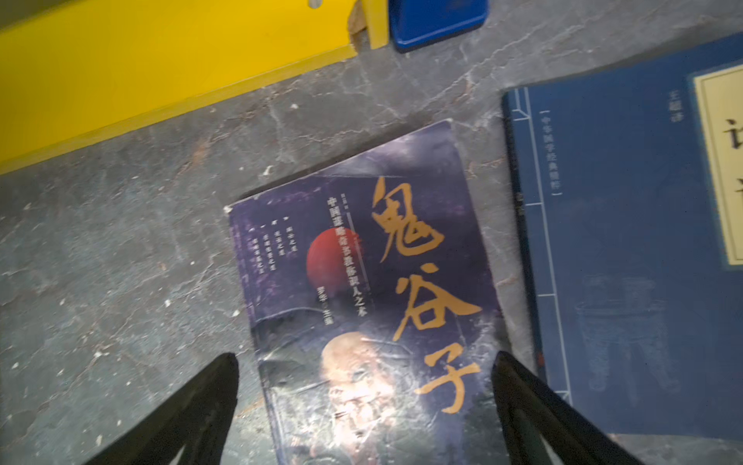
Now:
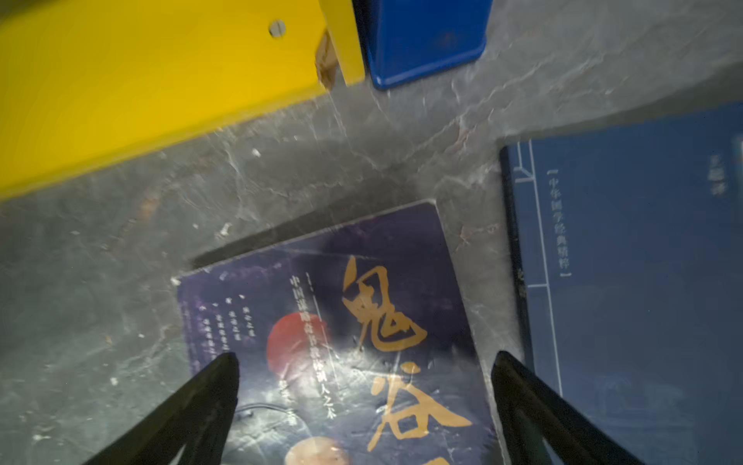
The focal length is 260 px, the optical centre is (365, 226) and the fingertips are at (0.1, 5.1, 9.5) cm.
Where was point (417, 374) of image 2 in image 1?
[435, 272]
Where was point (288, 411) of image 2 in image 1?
[325, 312]
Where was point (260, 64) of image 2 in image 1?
[300, 30]
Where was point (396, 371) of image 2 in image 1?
[417, 272]
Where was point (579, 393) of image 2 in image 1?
[569, 291]
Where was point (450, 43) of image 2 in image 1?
[460, 9]
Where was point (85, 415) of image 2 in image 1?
[142, 333]
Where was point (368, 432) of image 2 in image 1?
[393, 325]
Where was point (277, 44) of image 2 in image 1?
[315, 14]
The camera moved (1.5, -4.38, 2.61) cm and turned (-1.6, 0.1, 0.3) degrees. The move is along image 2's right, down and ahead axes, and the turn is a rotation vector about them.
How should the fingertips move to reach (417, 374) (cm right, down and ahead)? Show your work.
Match in image 1: (435, 272)
Lens distortion: small
With the camera's turn undone = (435, 272) rotated by (1.6, -0.1, -0.3) degrees = (434, 264)
Parallax in y = 264 - 374 = -110 px
Pixels from centre = 264 - 226 = 38 px
Depth = (focal length * move down - pixels from centre * move ahead) / parallax = (260 * (-4.38) - 38 * 2.61) / (-110) = (-1138.8 - 99.18) / (-110) = -1237.98 / (-110) = 11.3 cm
Right of the camera ≈ 2.3 cm
Down from the camera ≈ 6.0 cm
Offset = (right, down, depth) - fingertips = (2.3, 6.0, 11.3) - (0.1, 5.1, 9.5) = (2.2, 0.9, 1.8) cm
Between the fingers? maybe
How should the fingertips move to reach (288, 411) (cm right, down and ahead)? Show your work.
Match in image 1: (325, 312)
Lens distortion: small
With the camera's turn undone = (325, 312) rotated by (1.6, -0.1, -0.3) degrees = (325, 304)
Parallax in y = 304 - 411 = -107 px
Pixels from centre = 304 - 226 = 78 px
Depth = (focal length * move down - pixels from centre * move ahead) / parallax = (260 * (-4.38) - 78 * 2.61) / (-107) = (-1138.8 - 203.58) / (-107) = -1342.38 / (-107) = 12.5 cm
Right of the camera ≈ -3.7 cm
Down from the camera ≈ 8.3 cm
Offset = (right, down, depth) - fingertips = (-3.7, 8.3, 12.5) - (0.1, 5.1, 9.5) = (-3.8, 3.2, 3.0) cm
Between the fingers? no
